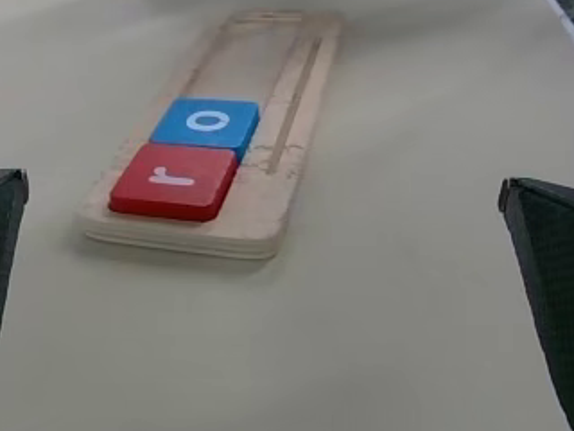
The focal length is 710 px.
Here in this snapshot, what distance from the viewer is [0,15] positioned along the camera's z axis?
33.4 cm

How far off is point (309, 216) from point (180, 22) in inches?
5.94

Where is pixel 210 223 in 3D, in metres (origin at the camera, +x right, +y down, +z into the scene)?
(-0.020, 0.002, 0.183)

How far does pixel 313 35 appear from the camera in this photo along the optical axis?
280mm

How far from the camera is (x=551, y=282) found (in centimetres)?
9.3

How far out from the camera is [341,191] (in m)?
0.208

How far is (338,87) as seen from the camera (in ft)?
0.856

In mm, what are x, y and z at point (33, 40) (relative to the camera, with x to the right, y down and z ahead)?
(-115, -79, 305)

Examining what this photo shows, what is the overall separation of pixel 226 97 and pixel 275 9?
9.0 cm

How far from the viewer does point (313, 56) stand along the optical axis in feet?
0.869

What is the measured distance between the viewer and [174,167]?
0.644ft

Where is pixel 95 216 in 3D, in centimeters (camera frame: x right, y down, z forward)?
(-5.2, 0.0, 18.9)

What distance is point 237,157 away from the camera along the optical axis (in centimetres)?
20.4

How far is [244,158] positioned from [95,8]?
0.564 ft

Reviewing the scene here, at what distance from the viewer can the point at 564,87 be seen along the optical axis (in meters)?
0.257

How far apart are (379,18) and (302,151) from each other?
12.2 cm
